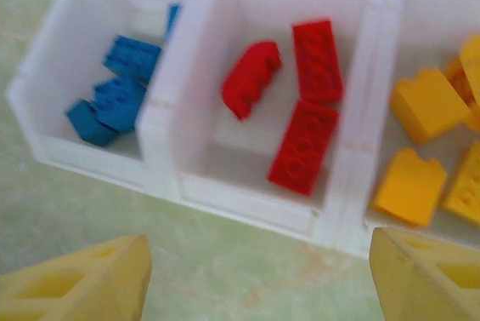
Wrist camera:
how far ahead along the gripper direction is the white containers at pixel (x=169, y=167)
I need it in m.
About 0.115 m
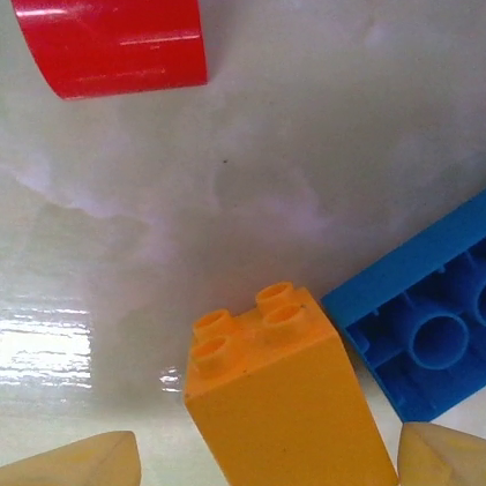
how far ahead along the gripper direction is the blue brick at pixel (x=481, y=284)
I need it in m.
About 0.014 m
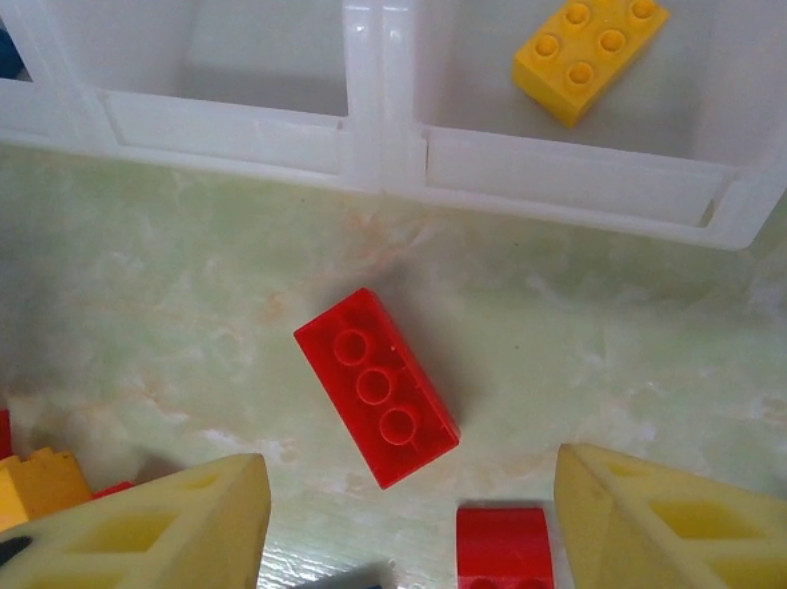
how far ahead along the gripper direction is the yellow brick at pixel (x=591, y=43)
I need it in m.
About 0.133 m
